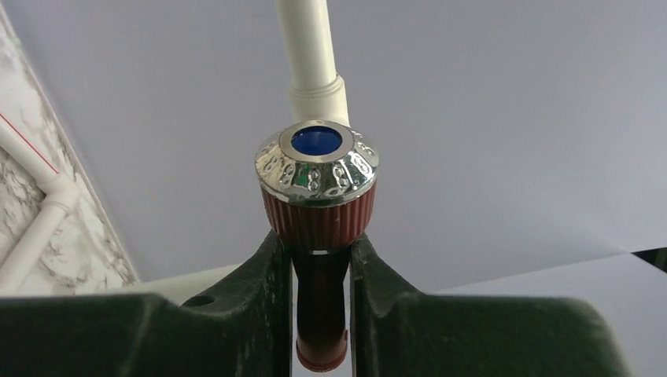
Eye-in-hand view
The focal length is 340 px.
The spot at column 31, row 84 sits forty-six centimetres from the camera.
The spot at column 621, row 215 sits sixty-three centimetres from the camera.
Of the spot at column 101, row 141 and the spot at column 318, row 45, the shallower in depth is the spot at column 318, row 45.
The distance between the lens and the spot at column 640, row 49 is fifty centimetres.
